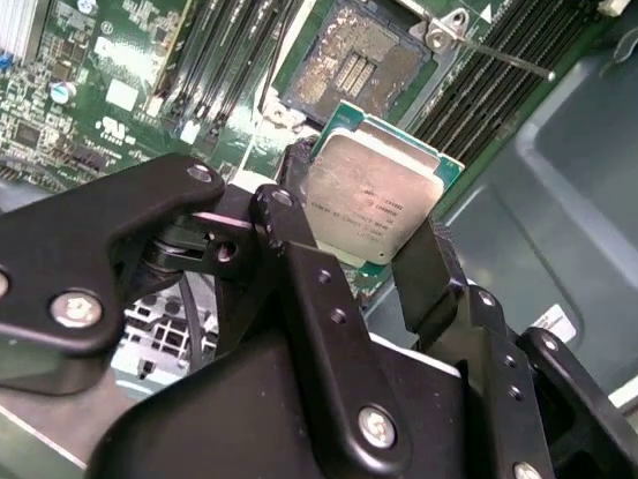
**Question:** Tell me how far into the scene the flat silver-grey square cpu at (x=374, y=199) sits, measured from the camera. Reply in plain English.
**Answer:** Looks like 148 mm.

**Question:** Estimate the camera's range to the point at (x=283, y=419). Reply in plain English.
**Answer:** Its depth is about 66 mm.

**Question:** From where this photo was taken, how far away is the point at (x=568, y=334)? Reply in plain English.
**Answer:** Maybe 165 mm.

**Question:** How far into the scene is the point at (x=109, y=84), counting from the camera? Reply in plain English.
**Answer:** Somewhere near 225 mm.

